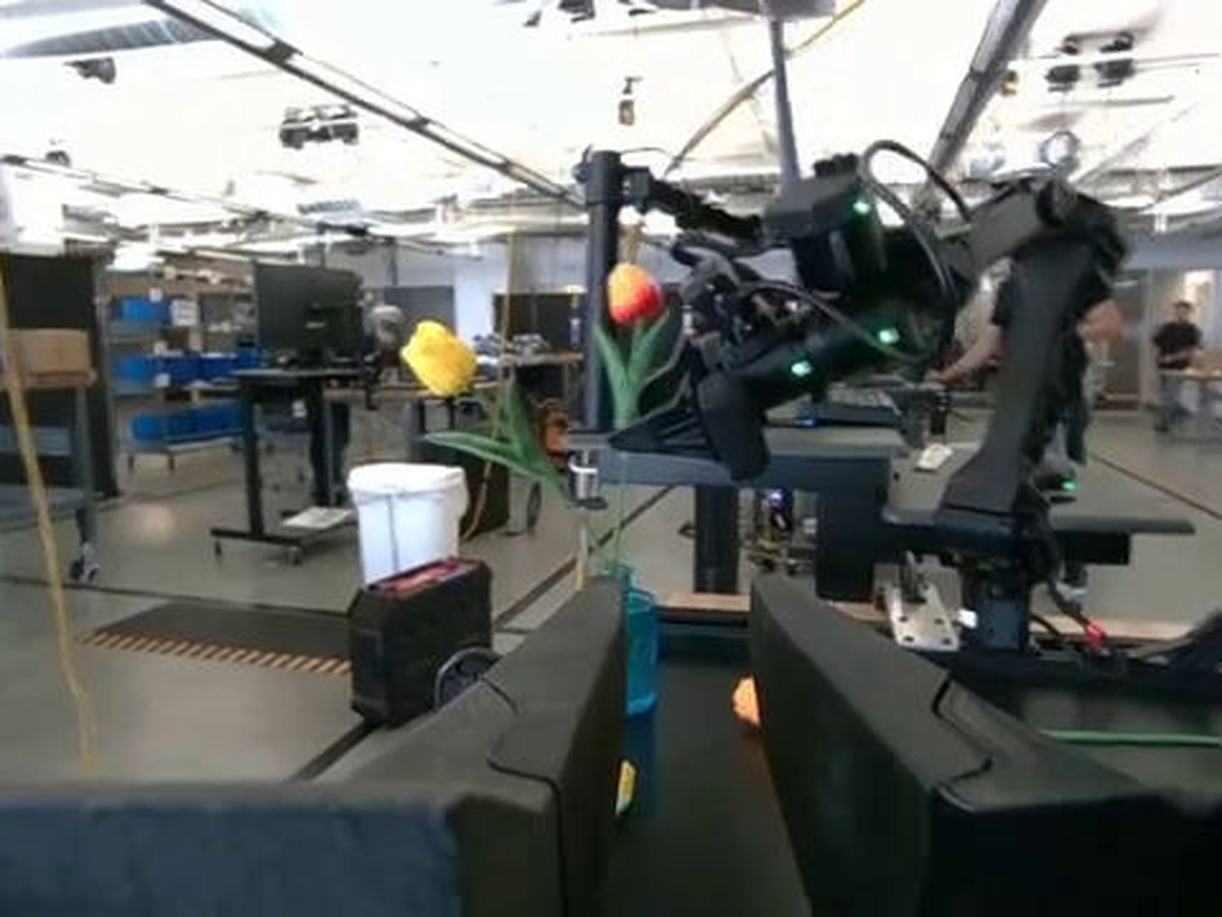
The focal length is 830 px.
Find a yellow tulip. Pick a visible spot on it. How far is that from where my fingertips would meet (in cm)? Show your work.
Where the fingertips would meet: pixel (692, 610), depth ≈ 11.0 cm
Yellow tulip: pixel (441, 357), depth ≈ 50.1 cm
Ahead = object depth - fingertip depth = 50.1 - 11.0 = 39.1 cm
Right of the fingertips ≈ -11.6 cm
Down from the fingertips ≈ -8.5 cm
Total distance = sqrt(ahead^2 + right^2 + down^2) = sqrt(39.1^2 + (-11.6)^2 + (-8.5)^2) = 41.7 cm
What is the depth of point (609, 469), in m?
1.124
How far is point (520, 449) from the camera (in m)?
0.549
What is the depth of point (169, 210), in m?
5.289
